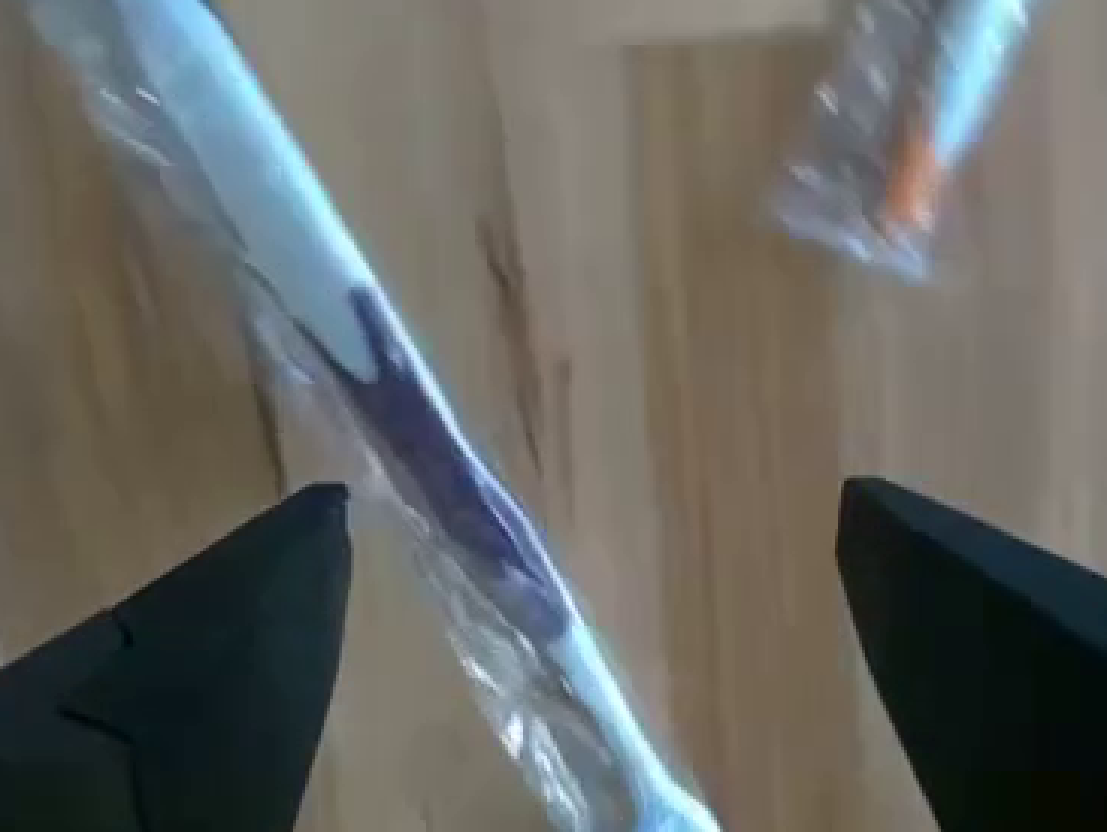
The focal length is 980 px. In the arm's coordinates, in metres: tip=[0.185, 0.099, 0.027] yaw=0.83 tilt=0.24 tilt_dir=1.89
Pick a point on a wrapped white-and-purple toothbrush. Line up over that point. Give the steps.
Wrapped white-and-purple toothbrush: pixel (346, 364)
Where the gripper would land: (557, 430)
Gap right in the image: about -0.031 m
Gap up in the image: about 0.011 m
Image right, in the arm's axes = (cos(yaw), sin(yaw)) = (cos(0.83), sin(0.83)) = (0.675, 0.738)
Image up, in the arm's axes = (-sin(yaw), cos(yaw)) = (-0.738, 0.675)
Move = gap right * image right + gap up * image up = -0.031 * (0.675, 0.738) + 0.011 * (-0.738, 0.675) = (-0.029, -0.015) m
New position = tip + move = (0.185, 0.099) + (-0.029, -0.015) = (0.156, 0.084) m
Length of the move = sqrt((-0.029)^2 + (-0.015)^2) = 0.033 m
Lined up already (within 0.02 m)? 0.033 >= 0.02, so no
